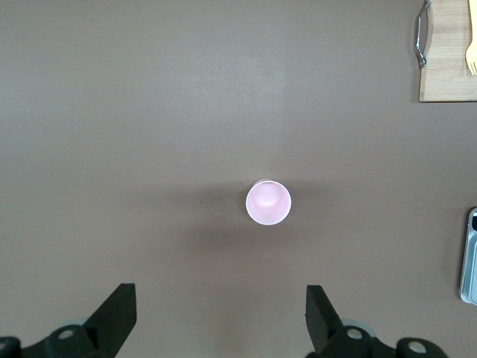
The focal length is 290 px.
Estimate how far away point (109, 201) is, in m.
0.572
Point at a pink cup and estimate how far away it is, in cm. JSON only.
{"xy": [269, 199], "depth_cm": 56.1}
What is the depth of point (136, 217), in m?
0.580
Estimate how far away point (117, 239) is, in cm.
59.0
